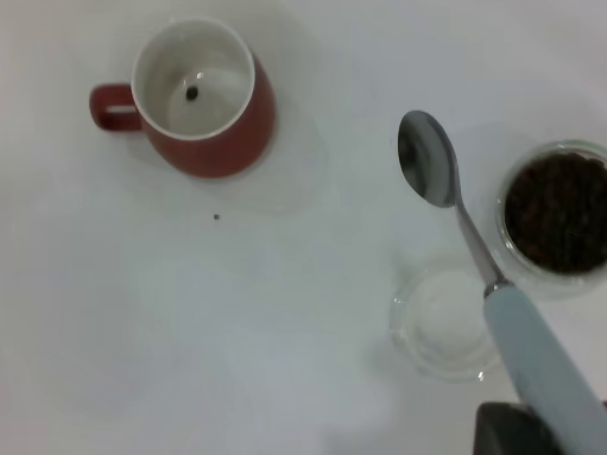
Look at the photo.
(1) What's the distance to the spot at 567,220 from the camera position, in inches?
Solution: 18.1
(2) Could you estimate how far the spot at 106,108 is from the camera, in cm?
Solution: 47.9
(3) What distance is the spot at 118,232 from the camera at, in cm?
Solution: 53.0
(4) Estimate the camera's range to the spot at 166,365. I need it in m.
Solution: 0.514
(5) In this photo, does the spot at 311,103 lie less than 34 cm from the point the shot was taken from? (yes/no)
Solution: No.
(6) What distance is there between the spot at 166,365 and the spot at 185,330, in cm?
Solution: 2.8
